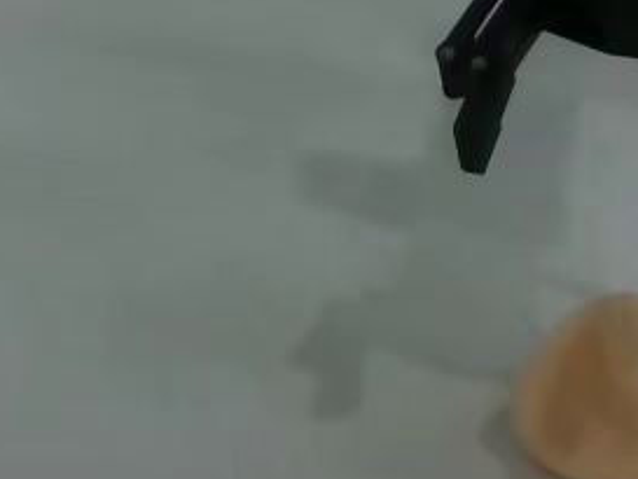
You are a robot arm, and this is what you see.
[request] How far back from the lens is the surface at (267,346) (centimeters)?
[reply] 49.8 cm.
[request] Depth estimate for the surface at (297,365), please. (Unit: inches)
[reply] 19.3 in.
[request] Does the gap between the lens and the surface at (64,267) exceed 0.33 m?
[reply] Yes.
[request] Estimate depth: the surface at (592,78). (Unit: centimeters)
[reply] 72.1 cm.
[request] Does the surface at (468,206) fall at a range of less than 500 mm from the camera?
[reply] No.
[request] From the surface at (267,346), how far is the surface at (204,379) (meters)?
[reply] 0.030 m.
